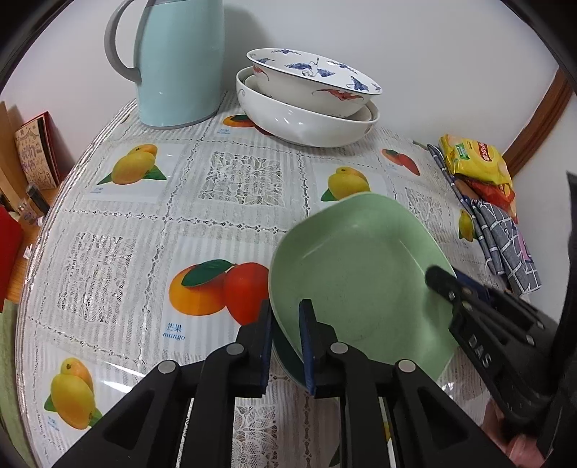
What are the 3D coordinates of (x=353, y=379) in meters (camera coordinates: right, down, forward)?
(0.022, 0.042, 0.061)

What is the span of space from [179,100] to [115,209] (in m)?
0.16

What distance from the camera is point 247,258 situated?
175 mm

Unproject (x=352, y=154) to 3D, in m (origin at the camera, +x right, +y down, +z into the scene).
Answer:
(0.095, -0.135, 0.279)

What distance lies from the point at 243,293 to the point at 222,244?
44 millimetres

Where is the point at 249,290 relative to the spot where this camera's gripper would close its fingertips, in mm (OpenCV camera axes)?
(-26, -5, 33)

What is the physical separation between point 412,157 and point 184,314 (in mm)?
429

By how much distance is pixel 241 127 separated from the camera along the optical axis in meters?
0.26

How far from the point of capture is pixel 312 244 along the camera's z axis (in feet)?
0.53

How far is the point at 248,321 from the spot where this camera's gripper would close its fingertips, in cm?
3.8

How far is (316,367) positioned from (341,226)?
0.402ft

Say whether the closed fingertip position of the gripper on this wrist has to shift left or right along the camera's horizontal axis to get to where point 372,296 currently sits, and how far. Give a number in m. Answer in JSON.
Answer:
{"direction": "right", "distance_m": 0.066}

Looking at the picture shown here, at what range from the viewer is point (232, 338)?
144 mm

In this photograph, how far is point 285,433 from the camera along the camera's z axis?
0.12 metres

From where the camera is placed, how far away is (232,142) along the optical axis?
0.24m

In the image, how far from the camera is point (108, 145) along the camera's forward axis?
19.8 cm

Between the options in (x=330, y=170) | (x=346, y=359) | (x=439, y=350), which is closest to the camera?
(x=346, y=359)

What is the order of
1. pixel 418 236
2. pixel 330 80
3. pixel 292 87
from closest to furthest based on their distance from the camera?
1. pixel 418 236
2. pixel 292 87
3. pixel 330 80

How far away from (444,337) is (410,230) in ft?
0.31

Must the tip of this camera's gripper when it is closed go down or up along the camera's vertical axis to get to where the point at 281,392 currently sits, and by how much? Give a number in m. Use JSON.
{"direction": "down", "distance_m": 0.065}

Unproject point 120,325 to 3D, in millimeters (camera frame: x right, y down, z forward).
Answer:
(-123, 56, 125)

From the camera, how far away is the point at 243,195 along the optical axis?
20.2 centimetres

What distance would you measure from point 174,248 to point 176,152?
12.6 cm

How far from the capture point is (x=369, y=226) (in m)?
0.17

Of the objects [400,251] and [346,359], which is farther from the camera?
[400,251]

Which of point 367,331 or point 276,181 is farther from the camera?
point 276,181

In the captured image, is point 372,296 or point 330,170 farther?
point 330,170
